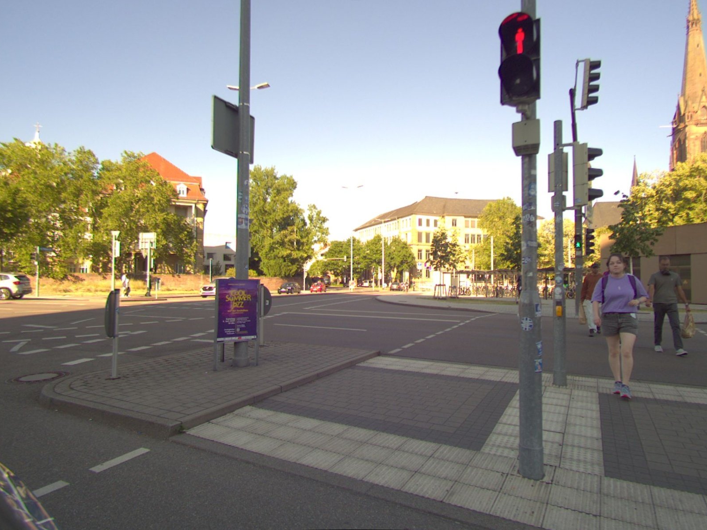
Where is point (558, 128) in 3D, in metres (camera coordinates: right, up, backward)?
(1.47, 0.95, -3.13)

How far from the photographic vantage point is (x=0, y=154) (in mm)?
53877

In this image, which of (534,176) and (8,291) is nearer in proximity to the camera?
(534,176)

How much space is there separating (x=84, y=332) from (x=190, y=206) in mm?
67137

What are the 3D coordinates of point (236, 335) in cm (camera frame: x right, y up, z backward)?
(-287, -168, -1084)

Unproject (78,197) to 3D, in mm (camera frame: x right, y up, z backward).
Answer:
(-38006, 9079, -61445)

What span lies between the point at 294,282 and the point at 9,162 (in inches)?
1707

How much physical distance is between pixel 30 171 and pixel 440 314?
228 ft

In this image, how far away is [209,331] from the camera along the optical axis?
1162 cm

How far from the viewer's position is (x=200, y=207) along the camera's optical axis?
7783cm

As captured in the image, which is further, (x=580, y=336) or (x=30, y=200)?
(x=30, y=200)

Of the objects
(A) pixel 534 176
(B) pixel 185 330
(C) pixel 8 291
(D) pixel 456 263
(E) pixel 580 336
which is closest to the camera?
(A) pixel 534 176

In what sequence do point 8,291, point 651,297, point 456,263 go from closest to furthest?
point 651,297 < point 8,291 < point 456,263

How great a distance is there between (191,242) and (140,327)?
5610 cm

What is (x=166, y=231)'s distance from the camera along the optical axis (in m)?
63.3

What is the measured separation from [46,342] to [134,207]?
181ft

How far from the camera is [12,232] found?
135ft

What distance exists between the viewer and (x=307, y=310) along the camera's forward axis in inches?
719

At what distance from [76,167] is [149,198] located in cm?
909

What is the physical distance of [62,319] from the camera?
14870 mm

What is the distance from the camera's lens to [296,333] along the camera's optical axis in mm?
11129

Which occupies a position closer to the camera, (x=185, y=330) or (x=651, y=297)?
(x=651, y=297)

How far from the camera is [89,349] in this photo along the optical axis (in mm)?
8931
